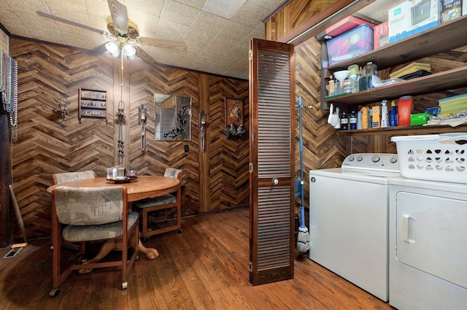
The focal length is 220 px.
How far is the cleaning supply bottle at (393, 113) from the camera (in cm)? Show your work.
Endpoints: (393, 100), (393, 126)
Real size ≈ 25.1 cm
Size in pixels = 126 − 100 = 26 px
Distance from the camera = focal length × real size / size in pixels = 220 × 25.1 / 26 = 212.4 cm
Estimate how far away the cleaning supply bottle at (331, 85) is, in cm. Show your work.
Endpoints: (331, 75), (330, 96)
Real size ≈ 21.7 cm
Size in pixels = √((331 − 330)² + (96 − 75)²) = 21 px
Distance from the camera = focal length × real size / size in pixels = 220 × 21.7 / 21 = 227.3 cm
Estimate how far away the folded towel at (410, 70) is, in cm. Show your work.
Endpoints: (389, 75), (431, 67)
Real size ≈ 35.0 cm
Size in pixels = √((431 − 389)² + (75 − 67)²) = 43 px
Distance from the camera = focal length × real size / size in pixels = 220 × 35.0 / 43 = 179.1 cm
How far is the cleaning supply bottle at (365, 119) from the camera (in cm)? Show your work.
Endpoints: (364, 106), (365, 129)
Real size ≈ 23.2 cm
Size in pixels = √((365 − 364)² + (129 − 106)²) = 23 px
Distance from the camera = focal length × real size / size in pixels = 220 × 23.2 / 23 = 221.9 cm
